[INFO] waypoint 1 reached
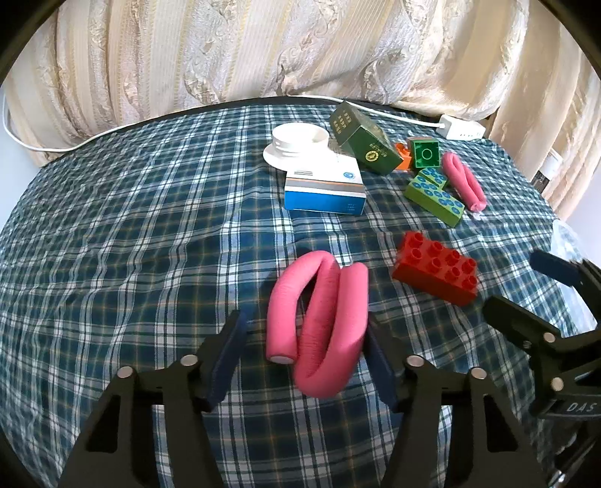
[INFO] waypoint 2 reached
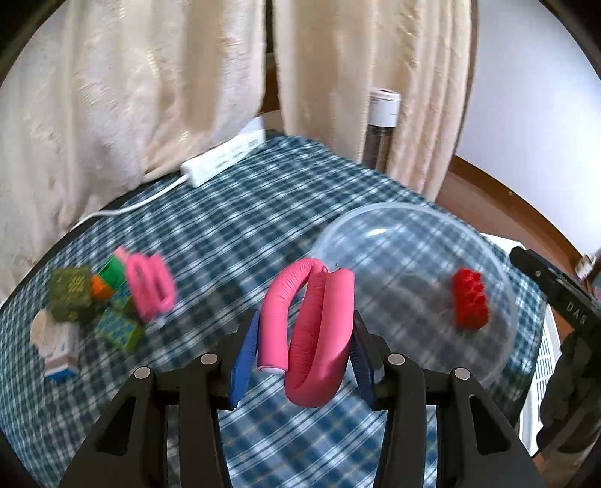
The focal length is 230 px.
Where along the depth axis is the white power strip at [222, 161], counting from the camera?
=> 0.38 m, roughly.
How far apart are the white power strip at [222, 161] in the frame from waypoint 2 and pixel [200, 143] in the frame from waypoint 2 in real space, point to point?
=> About 0.06 m.
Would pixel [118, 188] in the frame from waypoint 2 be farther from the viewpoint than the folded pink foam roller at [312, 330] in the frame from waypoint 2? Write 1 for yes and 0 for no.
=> 1
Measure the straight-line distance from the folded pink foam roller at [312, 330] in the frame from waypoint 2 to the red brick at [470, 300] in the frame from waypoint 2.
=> Around 0.18 m, point to point.
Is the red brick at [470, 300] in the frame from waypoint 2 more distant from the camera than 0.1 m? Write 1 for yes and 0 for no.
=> 1
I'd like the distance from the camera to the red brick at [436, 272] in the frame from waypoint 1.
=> About 0.13 m.
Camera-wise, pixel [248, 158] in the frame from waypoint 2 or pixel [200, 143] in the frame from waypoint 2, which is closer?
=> Pixel [200, 143] in the frame from waypoint 2 is the nearer one.
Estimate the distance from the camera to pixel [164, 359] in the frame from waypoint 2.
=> 0.17 m or so.
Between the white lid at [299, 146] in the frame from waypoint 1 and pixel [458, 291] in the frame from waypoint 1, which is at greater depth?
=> The white lid at [299, 146] in the frame from waypoint 1, it's more distant.
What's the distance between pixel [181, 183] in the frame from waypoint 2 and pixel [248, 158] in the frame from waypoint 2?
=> Somewhere around 0.14 m.
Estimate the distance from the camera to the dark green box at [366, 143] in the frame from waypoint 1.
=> Roughly 0.19 m from the viewpoint.
